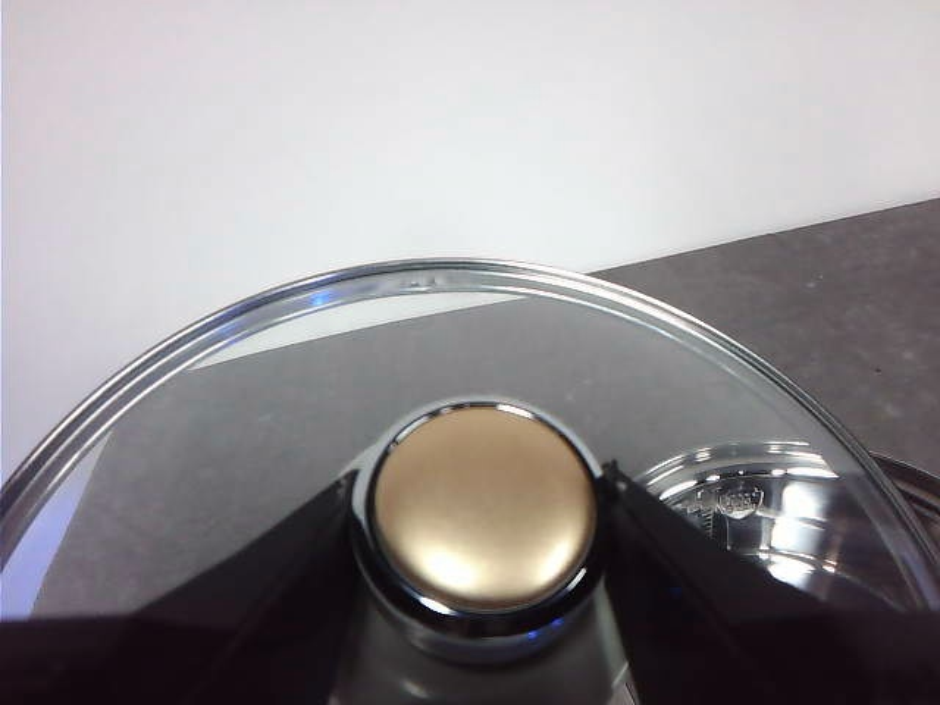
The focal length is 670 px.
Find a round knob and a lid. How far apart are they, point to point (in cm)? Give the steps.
Round knob: at (485, 513), depth ~ 10.3 cm
Lid: at (461, 403), depth ~ 11.7 cm
Offset in the image plane ~ 1.6 cm
Depth offset = 11.7 - 10.3 = 1.4 cm
Straight-line distance = sqrt(offset in the image plane**2 + depth offset**2) = sqrt(1.6**2 + 1.4**2) = 2.1 cm
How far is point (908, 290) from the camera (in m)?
0.770
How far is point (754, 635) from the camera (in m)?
0.071
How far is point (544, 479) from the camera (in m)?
0.107
